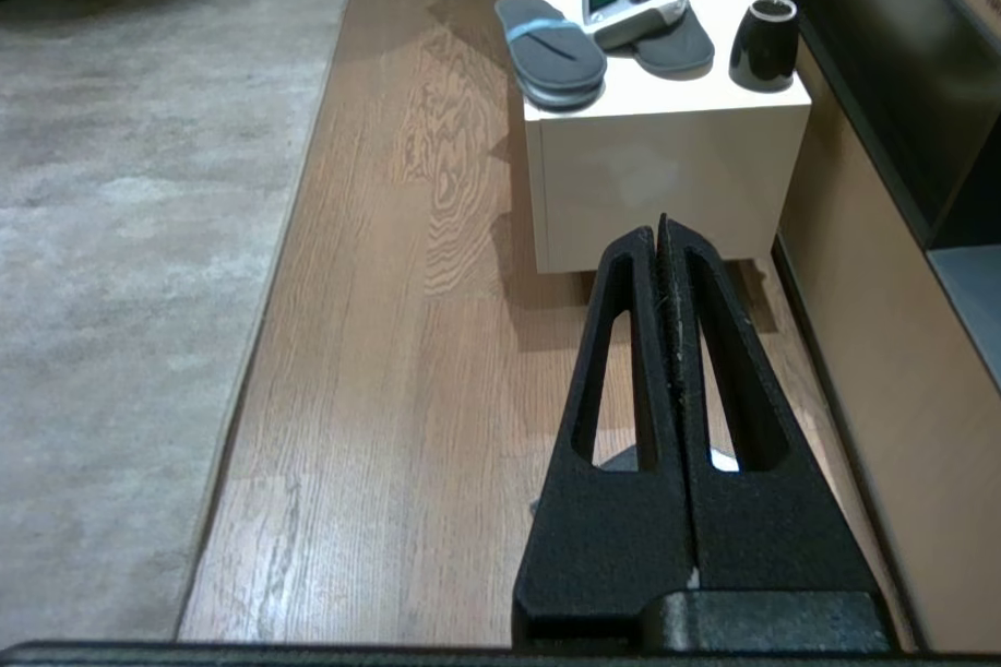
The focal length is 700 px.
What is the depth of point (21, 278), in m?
1.205
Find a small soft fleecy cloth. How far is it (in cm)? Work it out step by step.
Position in the image: (557, 57)
Edge pixels: (513, 61), (590, 37)
Apparent size = sqrt((590 - 513)^2 + (61 - 37)^2) = 81 px
Actual size: about 11.2 cm
Depth = focal length * actual size / apparent size = 700 * 11.2 / 81 = 96.8 cm
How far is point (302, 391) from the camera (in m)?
1.074
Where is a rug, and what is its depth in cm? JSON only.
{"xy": [110, 100], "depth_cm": 155.3}
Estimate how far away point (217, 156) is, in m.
1.437
